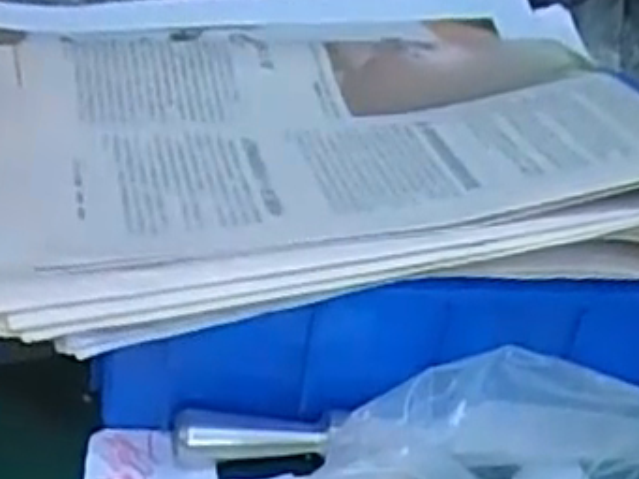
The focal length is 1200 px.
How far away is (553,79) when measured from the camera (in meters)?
0.53

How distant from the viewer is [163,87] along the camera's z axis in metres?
0.55

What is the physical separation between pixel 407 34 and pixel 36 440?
26.8 centimetres

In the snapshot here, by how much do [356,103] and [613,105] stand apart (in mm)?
110

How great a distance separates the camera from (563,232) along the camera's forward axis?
430mm

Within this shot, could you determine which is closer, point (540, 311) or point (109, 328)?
point (109, 328)

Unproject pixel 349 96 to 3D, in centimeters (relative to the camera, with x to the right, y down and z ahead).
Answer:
(1.3, -6.3, 53.8)

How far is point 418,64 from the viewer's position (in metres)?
0.57

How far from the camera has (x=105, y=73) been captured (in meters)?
0.55

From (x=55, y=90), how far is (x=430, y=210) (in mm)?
199

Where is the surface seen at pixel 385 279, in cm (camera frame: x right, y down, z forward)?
(2.3, 1.4, 42.4)

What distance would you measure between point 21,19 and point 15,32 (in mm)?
14

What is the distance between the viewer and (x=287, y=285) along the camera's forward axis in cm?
40.7

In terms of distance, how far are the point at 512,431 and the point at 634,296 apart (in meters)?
0.08

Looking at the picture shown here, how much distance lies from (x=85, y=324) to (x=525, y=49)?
0.28 metres

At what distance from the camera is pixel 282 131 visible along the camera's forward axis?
0.51 m

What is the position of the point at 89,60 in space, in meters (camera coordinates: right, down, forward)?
(-0.104, -0.081, 0.551)

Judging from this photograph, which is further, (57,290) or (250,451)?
(250,451)

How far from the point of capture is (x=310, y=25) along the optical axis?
595mm

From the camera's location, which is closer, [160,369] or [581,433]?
[581,433]

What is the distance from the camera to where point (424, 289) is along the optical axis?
0.45 m
